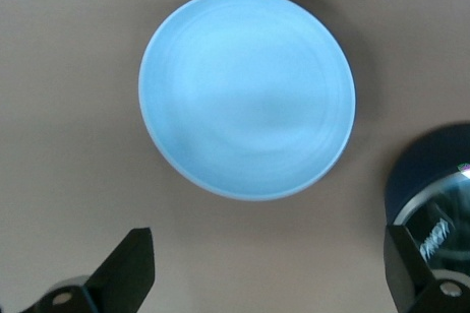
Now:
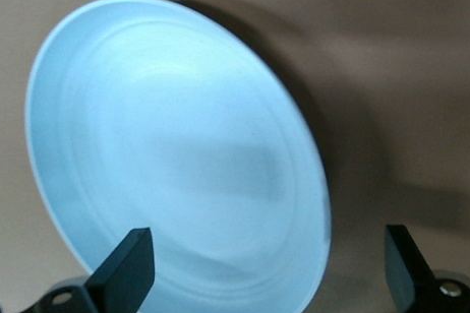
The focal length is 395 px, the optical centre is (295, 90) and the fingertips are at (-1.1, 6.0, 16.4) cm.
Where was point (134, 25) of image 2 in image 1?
[216, 11]
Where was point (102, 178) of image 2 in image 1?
[195, 121]
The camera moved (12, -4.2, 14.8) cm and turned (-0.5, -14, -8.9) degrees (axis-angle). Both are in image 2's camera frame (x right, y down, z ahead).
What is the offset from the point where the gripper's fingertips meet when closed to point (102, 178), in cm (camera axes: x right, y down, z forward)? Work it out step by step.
In image 1: (195, 121)
Lens distortion: small
With the camera's turn undone = (195, 121) rotated by (0.5, 14, 8.9) degrees = (290, 109)
Disparity in x = 290 − 102 = 188 px
Pixels from centre = 290 − 295 = -5 px
Depth = (focal length × move right − pixels from centre × move ahead) ÷ disparity = (395 × 12 − (-5) × 14.8) ÷ 188 = (4740 − (-74)) ÷ 188 = 4814 ÷ 188 = 25.6 cm
Right of the camera = (x − centre x) × depth ÷ focal length = (102 − 295) × 25.6 ÷ 395 = -12.5 cm
Down from the camera = (y − centre y) × depth ÷ focal length = (178 − 90) × 25.6 ÷ 395 = 5.7 cm
From the fingertips = (right, down, depth) − fingertips = (-12.5, 5.7, 25.6) − (-1.1, 6.0, 16.4) = (-11.4, -0.3, 9.2) cm
Between the fingers? no
